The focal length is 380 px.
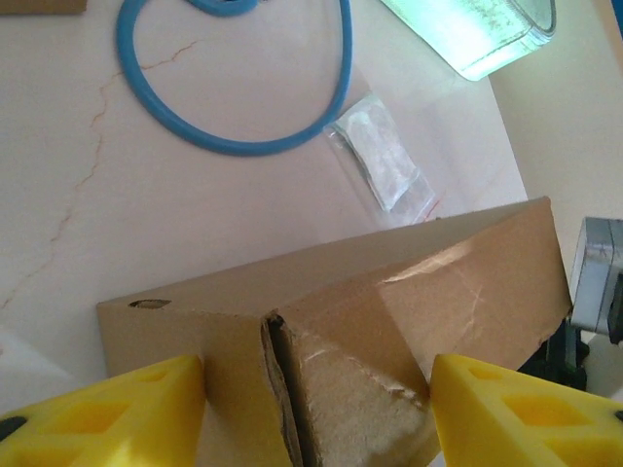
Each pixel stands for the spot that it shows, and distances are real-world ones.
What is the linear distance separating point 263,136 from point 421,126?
0.192m

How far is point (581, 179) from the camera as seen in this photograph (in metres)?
0.514

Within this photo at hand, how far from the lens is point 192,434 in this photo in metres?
0.086

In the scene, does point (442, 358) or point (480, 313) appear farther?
point (480, 313)

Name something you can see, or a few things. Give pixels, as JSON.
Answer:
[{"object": "small clear packet", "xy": [382, 168]}]

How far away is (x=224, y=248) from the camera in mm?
232

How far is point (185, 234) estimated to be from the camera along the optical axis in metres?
0.219

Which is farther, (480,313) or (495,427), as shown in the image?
(480,313)

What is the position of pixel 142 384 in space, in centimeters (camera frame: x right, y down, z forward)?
(-3.4, 3.0, 7.6)

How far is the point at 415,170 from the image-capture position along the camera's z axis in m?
0.359

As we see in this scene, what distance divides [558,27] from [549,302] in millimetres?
492

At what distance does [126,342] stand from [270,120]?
17.8cm

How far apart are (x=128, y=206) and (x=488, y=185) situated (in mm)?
393

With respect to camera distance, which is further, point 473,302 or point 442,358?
point 473,302

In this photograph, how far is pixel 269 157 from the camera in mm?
264

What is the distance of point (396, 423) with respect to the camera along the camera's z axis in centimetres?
8.8

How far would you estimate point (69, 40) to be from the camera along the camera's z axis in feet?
0.652

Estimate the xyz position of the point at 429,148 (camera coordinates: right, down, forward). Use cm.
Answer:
(11.9, -8.5, 38.6)
